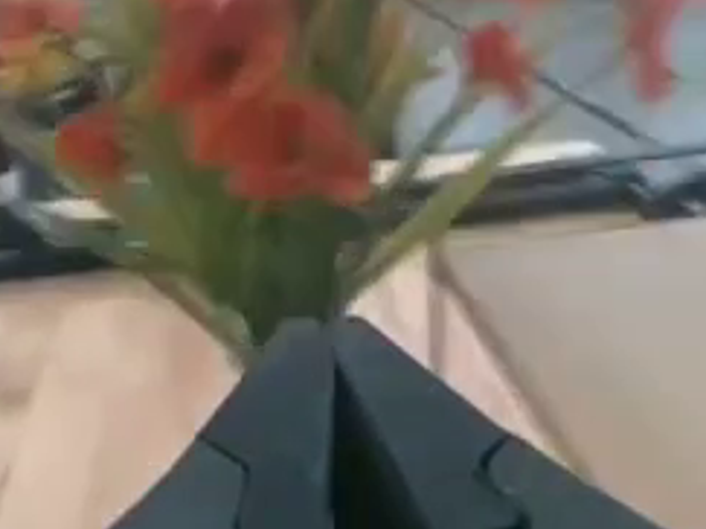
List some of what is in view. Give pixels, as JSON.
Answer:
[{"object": "bouquet", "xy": [245, 45]}]

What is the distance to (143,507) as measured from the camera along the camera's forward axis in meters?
0.064

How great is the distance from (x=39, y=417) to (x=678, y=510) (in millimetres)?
426

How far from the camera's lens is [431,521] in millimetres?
67

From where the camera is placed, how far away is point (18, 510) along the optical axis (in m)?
0.494

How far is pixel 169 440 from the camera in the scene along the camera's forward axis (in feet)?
1.807

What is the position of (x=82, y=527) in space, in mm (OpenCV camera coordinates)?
(-141, 136, 481)

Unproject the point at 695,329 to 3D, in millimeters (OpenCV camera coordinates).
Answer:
(116, 22, 340)

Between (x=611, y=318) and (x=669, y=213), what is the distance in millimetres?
453

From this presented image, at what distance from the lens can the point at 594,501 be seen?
6.8 centimetres

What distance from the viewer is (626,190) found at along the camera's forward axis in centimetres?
82.1

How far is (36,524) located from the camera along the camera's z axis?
48.4cm

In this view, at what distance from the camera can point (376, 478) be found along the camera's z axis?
0.082m
